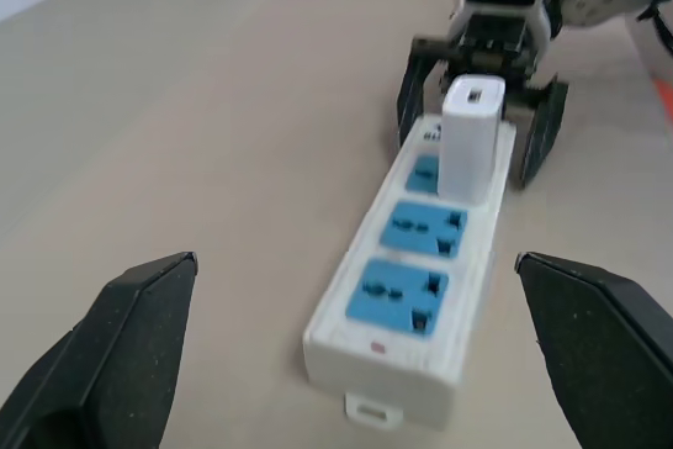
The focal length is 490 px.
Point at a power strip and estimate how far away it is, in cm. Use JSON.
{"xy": [387, 336], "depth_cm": 17.3}
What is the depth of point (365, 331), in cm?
17.6
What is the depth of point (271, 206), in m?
0.287
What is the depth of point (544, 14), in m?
0.273
